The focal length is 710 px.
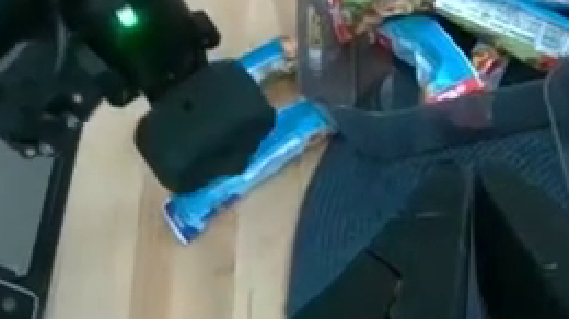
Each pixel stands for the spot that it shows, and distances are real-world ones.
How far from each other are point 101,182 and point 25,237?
0.066 m

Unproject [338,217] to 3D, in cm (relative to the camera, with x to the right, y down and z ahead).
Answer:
(3.5, 3.6, 46.1)

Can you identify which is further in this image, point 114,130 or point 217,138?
point 114,130

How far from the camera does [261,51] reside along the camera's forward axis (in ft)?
1.758

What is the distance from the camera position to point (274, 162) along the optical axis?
0.485 m

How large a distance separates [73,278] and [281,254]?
0.153m

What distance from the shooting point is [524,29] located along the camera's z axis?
0.416 metres

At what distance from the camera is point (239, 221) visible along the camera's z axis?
1.621 ft

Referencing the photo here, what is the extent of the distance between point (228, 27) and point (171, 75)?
0.216 meters

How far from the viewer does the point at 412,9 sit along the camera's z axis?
0.472 metres

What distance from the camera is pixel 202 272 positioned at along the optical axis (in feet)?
1.601

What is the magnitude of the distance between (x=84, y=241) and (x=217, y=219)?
10.3 centimetres

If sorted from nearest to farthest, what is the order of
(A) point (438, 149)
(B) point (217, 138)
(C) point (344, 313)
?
(C) point (344, 313)
(B) point (217, 138)
(A) point (438, 149)

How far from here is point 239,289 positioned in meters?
0.471

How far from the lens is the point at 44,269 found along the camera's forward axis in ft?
1.785

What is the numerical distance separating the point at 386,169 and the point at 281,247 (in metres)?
0.083

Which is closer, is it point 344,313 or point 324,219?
point 344,313

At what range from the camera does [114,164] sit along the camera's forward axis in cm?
56.8

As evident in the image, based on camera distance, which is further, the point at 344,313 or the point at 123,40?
the point at 123,40

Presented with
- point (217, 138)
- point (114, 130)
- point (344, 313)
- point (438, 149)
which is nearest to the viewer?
point (344, 313)

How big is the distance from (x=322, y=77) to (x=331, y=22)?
0.175 ft

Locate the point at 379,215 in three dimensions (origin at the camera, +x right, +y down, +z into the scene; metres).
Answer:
(0.060, 0.034, 0.449)

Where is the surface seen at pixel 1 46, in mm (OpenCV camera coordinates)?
(-118, -49, 323)
